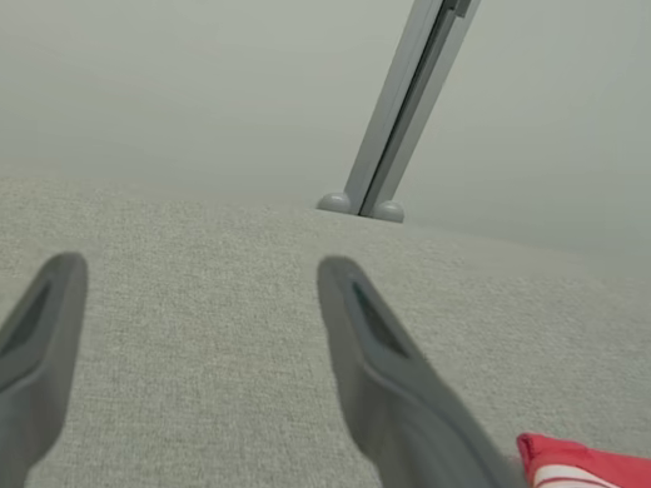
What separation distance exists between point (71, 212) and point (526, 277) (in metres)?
0.30

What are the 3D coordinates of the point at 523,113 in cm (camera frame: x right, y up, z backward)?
(22.7, 15.3, -75.3)

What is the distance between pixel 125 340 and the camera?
266 mm

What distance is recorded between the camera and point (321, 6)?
2.087ft

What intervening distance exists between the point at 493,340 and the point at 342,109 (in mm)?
413

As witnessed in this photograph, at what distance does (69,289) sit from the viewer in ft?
0.29

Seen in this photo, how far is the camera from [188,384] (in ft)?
0.84

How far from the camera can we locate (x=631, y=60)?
0.74 metres

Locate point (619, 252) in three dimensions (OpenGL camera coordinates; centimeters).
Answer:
(38.8, -1.0, -88.9)

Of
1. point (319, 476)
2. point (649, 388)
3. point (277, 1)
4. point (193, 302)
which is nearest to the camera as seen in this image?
point (319, 476)

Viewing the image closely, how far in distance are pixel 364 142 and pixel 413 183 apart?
9.2 cm

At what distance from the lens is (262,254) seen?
365 millimetres

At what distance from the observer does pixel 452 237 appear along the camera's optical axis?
470 mm

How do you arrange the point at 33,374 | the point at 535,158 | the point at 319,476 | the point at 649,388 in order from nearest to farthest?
the point at 33,374, the point at 319,476, the point at 649,388, the point at 535,158

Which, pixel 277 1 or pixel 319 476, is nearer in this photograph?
pixel 319 476

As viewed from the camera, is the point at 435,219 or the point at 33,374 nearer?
the point at 33,374

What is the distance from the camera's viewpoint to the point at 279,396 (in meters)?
0.27

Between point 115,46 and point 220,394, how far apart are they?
487 millimetres

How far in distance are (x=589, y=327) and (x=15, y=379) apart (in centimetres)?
38.4

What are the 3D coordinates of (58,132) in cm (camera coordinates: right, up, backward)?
(-30.3, 12.8, -65.6)

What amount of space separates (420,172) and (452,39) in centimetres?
16.2

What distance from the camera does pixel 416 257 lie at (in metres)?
0.42
